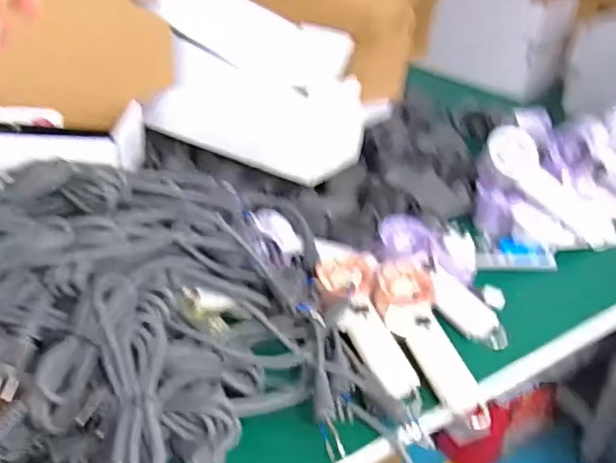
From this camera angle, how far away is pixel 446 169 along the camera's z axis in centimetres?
92.5

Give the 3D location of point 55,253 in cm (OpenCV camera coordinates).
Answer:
(-21.4, 1.8, 53.7)

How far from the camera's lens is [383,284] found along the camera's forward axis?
71.3 centimetres

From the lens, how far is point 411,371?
2.138 feet

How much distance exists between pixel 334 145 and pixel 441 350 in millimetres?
380

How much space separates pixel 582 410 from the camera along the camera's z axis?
1.383 m

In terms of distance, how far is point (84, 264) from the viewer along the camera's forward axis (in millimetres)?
547

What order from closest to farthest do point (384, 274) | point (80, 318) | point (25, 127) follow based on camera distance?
point (80, 318)
point (384, 274)
point (25, 127)

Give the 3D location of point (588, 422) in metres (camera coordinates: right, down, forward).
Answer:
(0.607, 0.414, 1.381)

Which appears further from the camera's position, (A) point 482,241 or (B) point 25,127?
(B) point 25,127

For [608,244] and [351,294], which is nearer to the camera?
[351,294]

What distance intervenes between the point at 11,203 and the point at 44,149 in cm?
30.0

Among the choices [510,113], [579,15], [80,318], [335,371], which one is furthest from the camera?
[579,15]

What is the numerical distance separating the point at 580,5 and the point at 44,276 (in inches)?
46.12

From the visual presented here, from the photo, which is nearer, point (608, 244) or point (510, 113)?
point (608, 244)

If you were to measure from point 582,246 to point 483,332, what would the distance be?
9.20 inches

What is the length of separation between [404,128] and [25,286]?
29.46 inches

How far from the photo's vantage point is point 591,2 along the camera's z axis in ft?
4.122

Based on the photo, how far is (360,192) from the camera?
0.935m

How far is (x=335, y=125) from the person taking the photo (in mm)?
928

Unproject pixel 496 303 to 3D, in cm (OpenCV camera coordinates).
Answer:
(23.0, 8.7, 77.4)

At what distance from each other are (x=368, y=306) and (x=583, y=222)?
0.372 m

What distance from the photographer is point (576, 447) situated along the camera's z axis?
4.661ft
